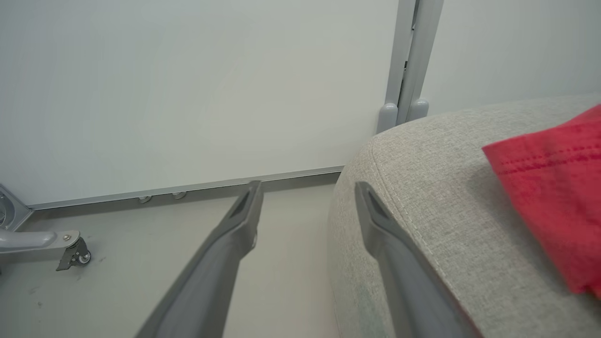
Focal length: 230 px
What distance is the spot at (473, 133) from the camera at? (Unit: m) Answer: 0.188
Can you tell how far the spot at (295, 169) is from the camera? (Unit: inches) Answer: 22.6
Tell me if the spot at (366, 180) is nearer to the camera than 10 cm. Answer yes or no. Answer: No
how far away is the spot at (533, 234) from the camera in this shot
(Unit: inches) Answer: 4.2
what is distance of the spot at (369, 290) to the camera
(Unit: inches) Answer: 6.4
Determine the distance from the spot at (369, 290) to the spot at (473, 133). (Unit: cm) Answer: 15.2
